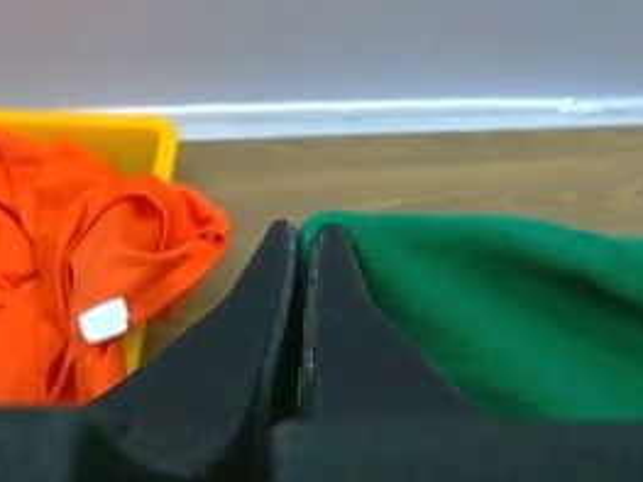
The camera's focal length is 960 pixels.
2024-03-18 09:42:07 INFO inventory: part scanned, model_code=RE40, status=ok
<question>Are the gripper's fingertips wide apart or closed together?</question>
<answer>Closed together</answer>
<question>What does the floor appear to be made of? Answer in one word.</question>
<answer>Wood</answer>
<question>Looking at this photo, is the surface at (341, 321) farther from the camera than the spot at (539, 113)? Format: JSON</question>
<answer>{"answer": false}</answer>
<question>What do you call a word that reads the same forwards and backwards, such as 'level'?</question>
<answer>A palindrome</answer>
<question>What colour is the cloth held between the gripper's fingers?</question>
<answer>Green</answer>
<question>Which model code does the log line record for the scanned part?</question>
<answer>The log line records the model code RE40.</answer>
